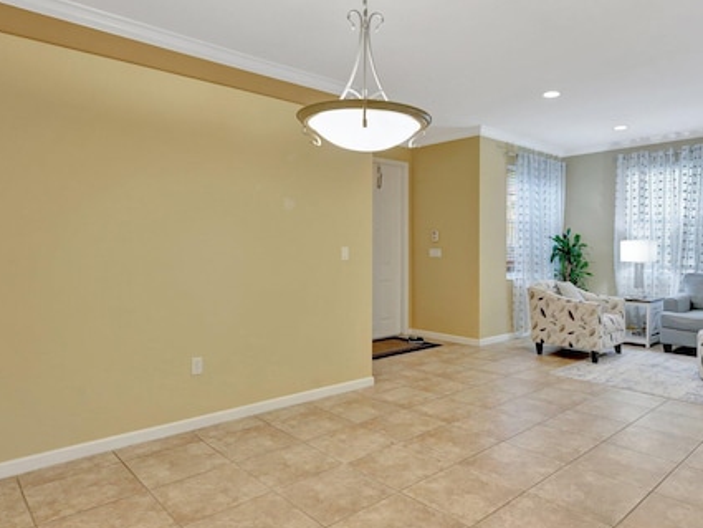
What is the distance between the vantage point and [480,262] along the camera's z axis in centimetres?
590

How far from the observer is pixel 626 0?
107 inches

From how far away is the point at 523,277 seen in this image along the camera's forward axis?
21.0 feet

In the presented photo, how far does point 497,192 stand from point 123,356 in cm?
460

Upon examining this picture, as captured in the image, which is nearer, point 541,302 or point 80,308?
point 80,308

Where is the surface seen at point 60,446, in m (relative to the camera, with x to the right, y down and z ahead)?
(-1.68, 1.06, 3.10)

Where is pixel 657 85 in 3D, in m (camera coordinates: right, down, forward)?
(2.81, -1.64, 4.10)

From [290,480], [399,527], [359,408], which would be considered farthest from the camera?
[359,408]

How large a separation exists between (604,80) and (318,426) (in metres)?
3.77

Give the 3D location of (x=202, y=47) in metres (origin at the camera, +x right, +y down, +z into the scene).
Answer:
(-1.02, -1.53, 3.55)

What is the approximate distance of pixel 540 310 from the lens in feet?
17.8

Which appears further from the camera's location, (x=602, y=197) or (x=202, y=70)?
(x=602, y=197)

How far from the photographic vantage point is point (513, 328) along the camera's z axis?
6411mm

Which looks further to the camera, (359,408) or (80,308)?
(359,408)

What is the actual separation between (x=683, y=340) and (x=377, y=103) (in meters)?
5.07

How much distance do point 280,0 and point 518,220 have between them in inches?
175

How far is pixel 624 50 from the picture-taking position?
3.40 metres

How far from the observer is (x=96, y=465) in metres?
3.03

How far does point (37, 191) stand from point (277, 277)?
159 cm

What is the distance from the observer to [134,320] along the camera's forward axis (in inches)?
131

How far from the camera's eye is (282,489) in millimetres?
2604

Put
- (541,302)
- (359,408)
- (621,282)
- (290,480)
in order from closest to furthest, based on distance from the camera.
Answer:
(290,480)
(359,408)
(541,302)
(621,282)

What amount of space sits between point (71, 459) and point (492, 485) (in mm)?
2464
